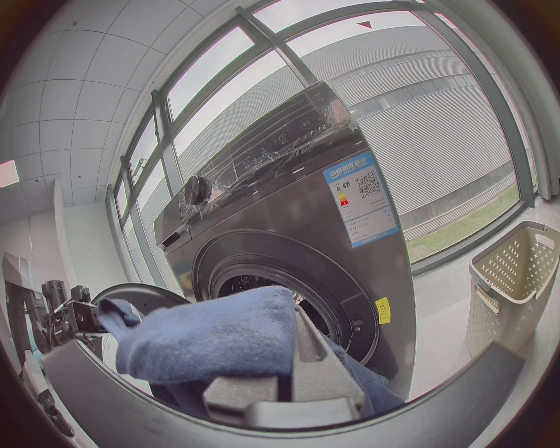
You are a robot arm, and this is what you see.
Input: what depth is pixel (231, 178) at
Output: 0.25 meters.
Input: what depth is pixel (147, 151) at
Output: 1.55 meters.
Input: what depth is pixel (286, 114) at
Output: 0.20 meters.
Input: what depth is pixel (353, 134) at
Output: 0.17 meters.
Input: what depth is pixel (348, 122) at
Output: 0.16 meters.
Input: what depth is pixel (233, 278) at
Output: 0.32 meters.
